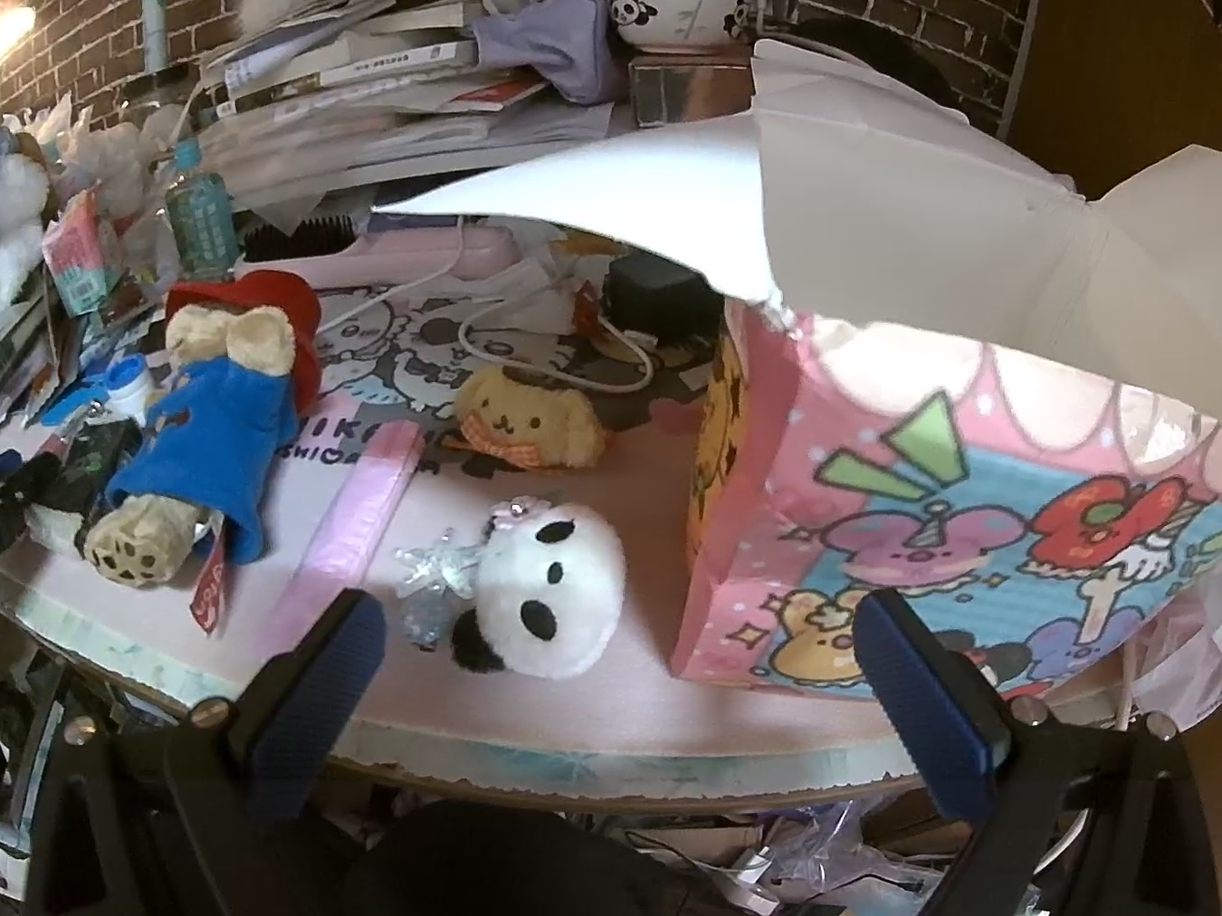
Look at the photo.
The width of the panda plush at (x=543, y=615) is 2 in.
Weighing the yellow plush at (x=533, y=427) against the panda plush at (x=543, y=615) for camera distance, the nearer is the panda plush.
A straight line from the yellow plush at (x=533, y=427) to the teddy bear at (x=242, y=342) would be 5 in long.
